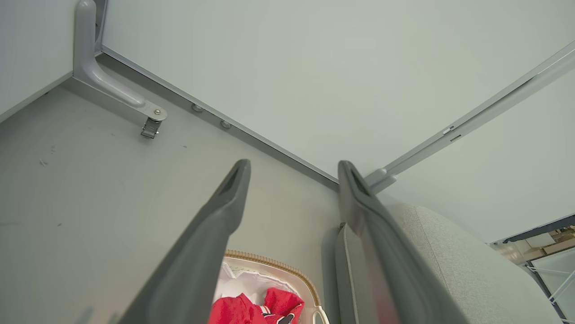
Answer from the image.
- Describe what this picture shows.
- Two dark grey gripper fingers reach over a grey floor beside pale panels, with a rimmed container holding red and white fabric below.
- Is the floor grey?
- Yes, it is grey.
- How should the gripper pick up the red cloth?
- Pinch a loose fold of it gently and lift it straight up, clear of the container's rim.
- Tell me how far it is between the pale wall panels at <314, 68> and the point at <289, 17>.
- 14.0 centimetres
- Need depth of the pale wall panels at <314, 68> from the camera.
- 61.2 centimetres
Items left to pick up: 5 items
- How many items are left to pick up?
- There are 5 items left to pick up.
